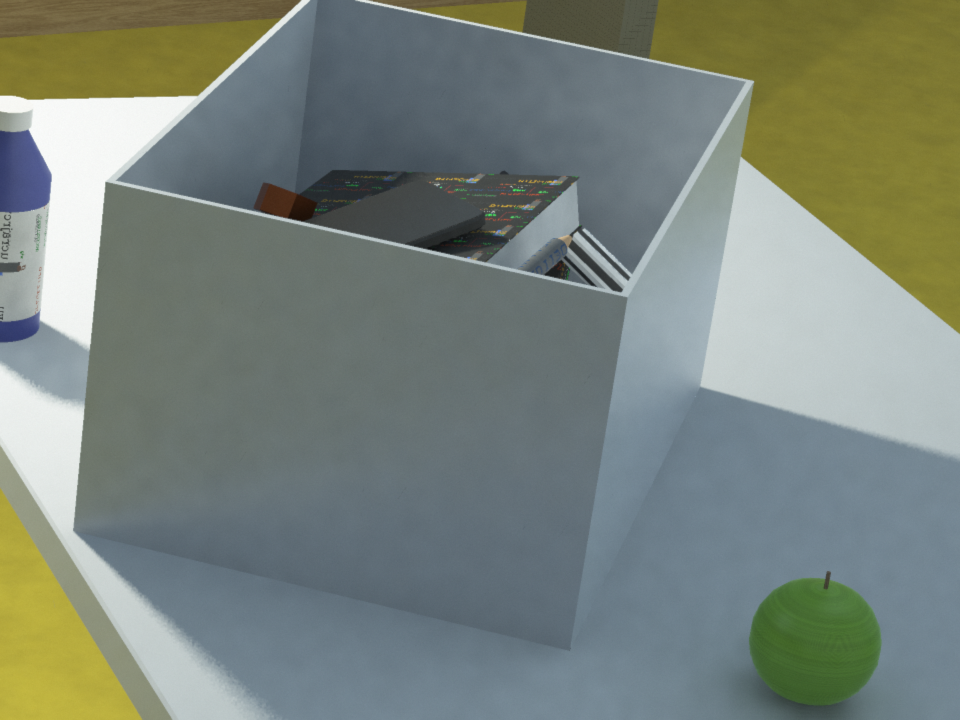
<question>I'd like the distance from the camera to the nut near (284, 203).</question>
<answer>approx. 1.99m</answer>
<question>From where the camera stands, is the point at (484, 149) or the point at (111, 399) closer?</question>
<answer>the point at (111, 399)</answer>
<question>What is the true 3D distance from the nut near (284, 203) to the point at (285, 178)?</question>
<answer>approx. 0.23m</answer>
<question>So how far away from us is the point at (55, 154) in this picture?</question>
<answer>approx. 2.46m</answer>
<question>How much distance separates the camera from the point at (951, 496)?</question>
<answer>approx. 2.13m</answer>
